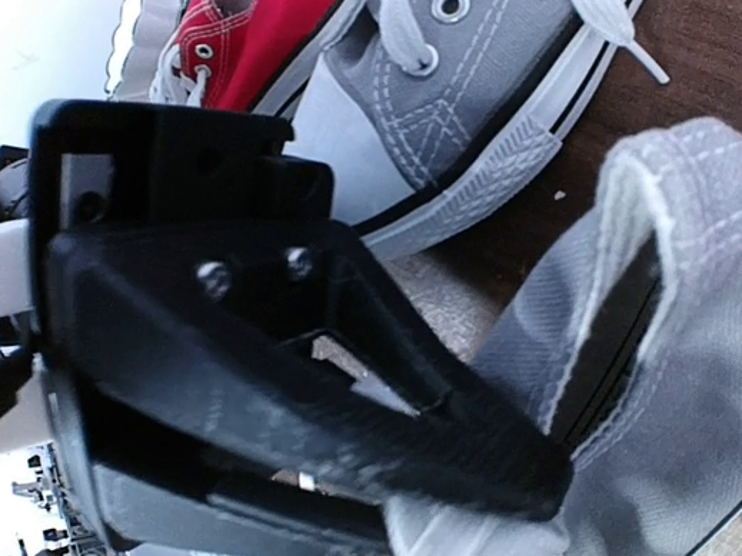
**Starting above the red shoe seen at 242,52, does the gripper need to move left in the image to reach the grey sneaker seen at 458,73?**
No

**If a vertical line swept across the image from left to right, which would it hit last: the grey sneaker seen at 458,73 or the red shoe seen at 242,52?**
The grey sneaker

